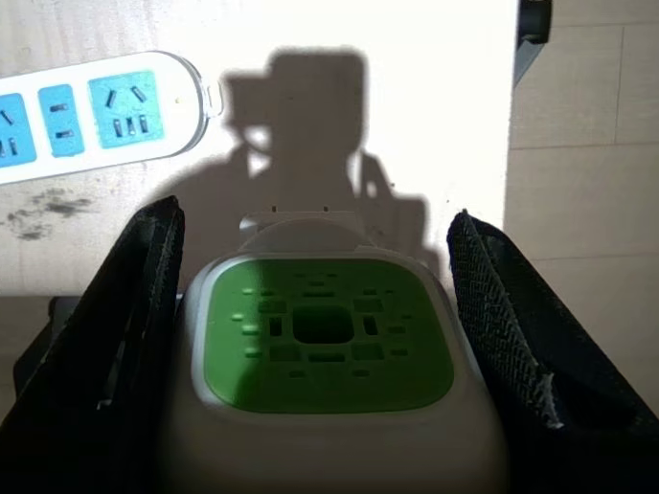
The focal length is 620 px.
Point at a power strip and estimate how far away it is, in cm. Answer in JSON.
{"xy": [115, 111], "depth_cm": 32.6}
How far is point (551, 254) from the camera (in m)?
1.15
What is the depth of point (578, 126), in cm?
110.8
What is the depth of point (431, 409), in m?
0.08
